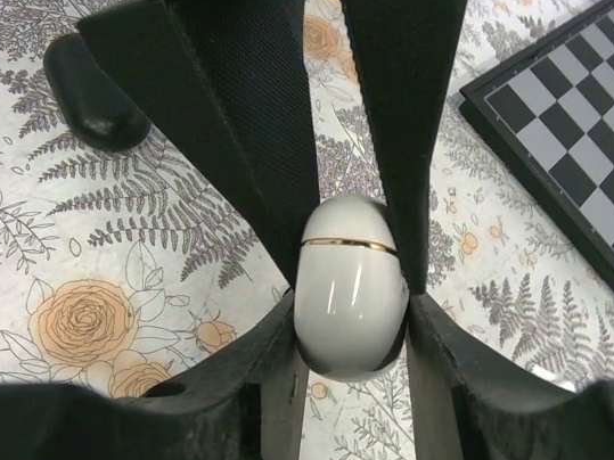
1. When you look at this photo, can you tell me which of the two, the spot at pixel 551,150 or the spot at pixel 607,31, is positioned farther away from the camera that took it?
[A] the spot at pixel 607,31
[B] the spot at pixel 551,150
[A]
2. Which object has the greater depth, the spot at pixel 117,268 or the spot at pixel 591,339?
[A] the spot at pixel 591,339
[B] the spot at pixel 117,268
[A]
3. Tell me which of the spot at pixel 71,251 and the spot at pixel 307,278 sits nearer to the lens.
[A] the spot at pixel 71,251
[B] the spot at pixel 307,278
[B]
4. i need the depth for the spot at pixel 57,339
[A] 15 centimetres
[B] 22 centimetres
[B]
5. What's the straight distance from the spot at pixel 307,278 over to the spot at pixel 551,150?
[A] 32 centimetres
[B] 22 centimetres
[A]
